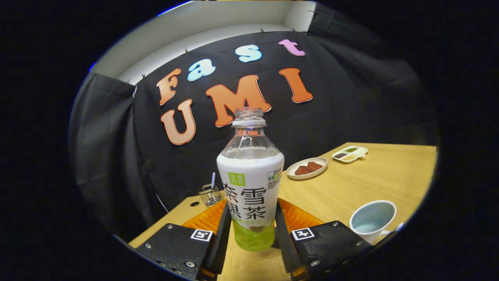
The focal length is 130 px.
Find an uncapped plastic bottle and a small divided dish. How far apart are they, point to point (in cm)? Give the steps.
Uncapped plastic bottle: pixel (250, 183), depth ≈ 9.0 cm
Small divided dish: pixel (350, 153), depth ≈ 43.9 cm
Offset in the image plane ≈ 42.9 cm
Depth offset = 43.9 - 9.0 = 34.9 cm
Total distance = sqrt(offset in the image plane^2 + depth offset^2) = sqrt(42.9^2 + 34.9^2) = 55.3 cm
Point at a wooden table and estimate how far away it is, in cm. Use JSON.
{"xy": [351, 187], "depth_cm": 24.1}
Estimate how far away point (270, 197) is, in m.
0.100
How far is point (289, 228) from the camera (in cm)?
7.9
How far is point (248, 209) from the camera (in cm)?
9.8
